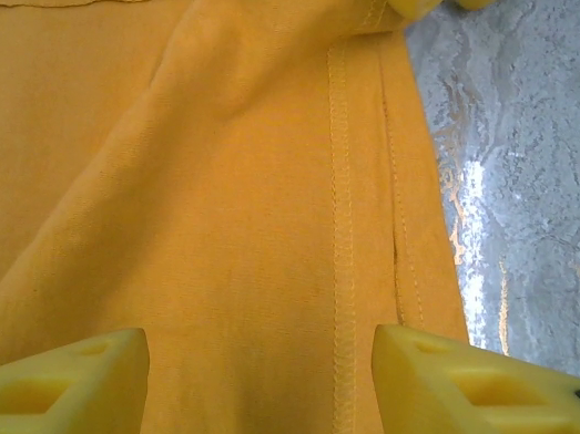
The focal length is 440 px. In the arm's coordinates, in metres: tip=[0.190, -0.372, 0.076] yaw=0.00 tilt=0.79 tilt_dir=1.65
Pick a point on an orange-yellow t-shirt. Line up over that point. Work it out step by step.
Orange-yellow t-shirt: pixel (161, 133)
Where the gripper would land: (271, 349)
Error right in the picture ≈ -0.036 m
Error up in the picture ≈ 0.070 m
Picture right, in the arm's axes = (cos(yaw), sin(yaw)) = (cos(0.00), sin(0.00)) = (1.000, 0.000)
Picture up, in the arm's axes = (-sin(yaw), cos(yaw)) = (0.000, 1.000)
Move = error right × picture right + error up × picture up = -0.036 × (1.000, 0.000) + 0.070 × (0.000, 1.000) = (-0.036, 0.070) m
Goal = tip + move = (0.190, -0.372) + (-0.036, 0.070) = (0.154, -0.302) m
Distance to move = √((-0.036)² + 0.070²) = 0.079 m
Lined up before moving (within 0.02 m)? 0.079 ≥ 0.02, so no
